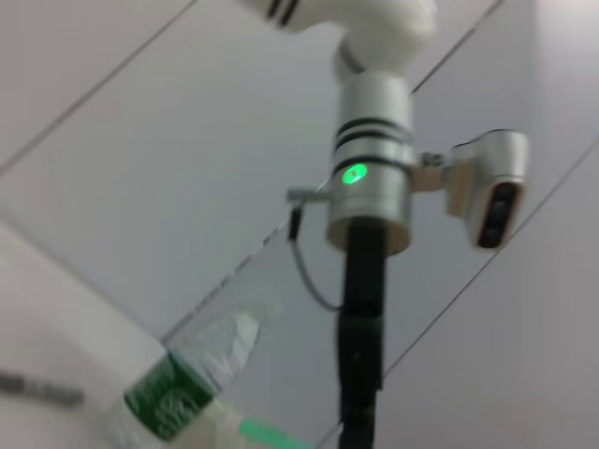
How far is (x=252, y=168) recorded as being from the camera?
3.288 feet

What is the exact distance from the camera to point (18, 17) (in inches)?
29.69

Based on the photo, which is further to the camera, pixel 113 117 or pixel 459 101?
pixel 459 101

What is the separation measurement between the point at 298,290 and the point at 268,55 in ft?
1.299

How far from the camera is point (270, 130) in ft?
3.270

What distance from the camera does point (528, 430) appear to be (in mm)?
614

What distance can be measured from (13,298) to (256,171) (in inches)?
20.18

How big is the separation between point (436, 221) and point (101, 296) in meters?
0.552

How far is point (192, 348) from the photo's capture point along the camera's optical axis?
483 mm

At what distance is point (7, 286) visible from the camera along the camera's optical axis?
584 mm

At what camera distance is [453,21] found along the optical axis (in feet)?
3.726

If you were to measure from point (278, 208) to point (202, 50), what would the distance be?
0.312 m

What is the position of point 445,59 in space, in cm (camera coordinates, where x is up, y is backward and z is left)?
(33.3, -114.0, -28.0)

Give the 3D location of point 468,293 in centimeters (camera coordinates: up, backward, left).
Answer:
(-9.1, -76.6, -21.9)

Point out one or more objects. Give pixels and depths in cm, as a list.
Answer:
- bottle (182,383): 46.9 cm

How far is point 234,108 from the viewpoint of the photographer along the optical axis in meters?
0.949

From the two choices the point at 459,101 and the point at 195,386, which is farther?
the point at 459,101

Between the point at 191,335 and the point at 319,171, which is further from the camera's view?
the point at 319,171
